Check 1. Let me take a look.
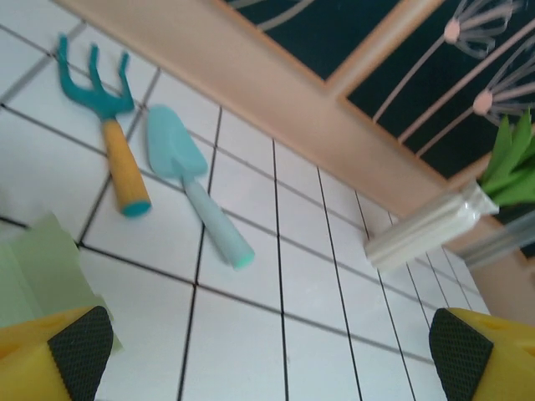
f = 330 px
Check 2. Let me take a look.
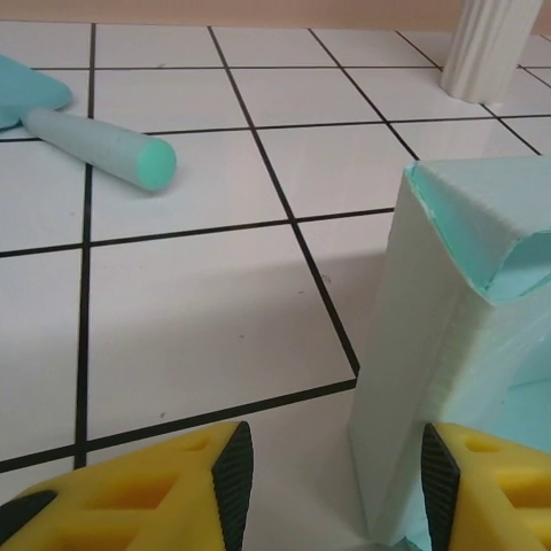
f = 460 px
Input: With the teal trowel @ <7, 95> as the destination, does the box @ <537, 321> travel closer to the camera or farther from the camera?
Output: farther
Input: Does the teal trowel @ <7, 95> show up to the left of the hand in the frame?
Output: yep
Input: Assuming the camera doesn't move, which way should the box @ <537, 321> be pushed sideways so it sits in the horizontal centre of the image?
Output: left
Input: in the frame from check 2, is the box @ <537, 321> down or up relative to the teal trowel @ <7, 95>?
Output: down
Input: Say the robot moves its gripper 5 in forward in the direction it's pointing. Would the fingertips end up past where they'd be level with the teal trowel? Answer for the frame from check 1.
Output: nope
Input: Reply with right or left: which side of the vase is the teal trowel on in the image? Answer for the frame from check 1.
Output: left
